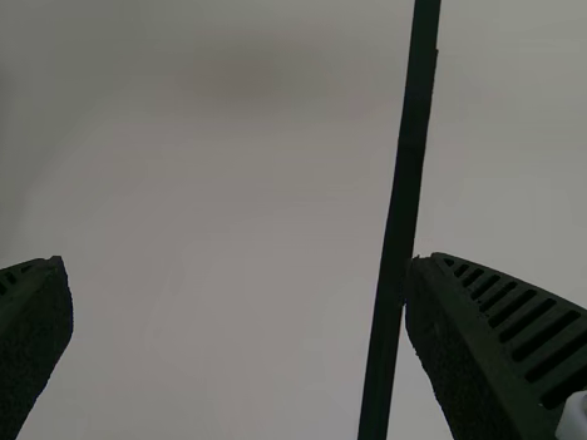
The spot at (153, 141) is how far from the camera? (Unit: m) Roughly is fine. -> approx. 0.35 meters
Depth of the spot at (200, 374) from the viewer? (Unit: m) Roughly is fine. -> approx. 0.32 meters
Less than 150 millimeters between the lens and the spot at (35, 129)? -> no
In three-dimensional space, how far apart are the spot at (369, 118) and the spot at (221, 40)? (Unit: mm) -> approx. 120 millimeters
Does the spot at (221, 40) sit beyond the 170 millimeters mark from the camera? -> yes
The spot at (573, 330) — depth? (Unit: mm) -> approx. 82 millimeters
